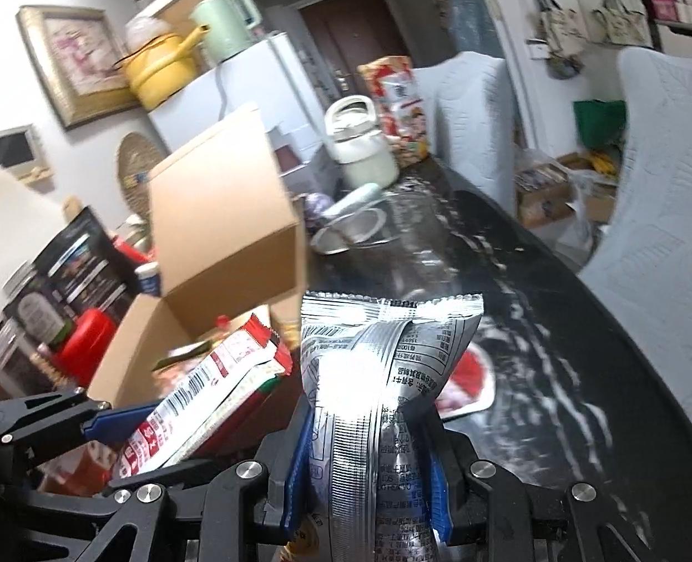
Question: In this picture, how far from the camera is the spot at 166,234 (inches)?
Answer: 18.6 in

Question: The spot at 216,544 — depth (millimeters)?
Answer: 47 mm

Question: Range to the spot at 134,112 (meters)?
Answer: 0.943 m

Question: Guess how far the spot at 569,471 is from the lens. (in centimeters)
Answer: 15.7 cm

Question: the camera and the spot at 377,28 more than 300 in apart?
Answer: No

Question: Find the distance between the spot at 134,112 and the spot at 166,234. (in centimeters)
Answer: 86.6 cm

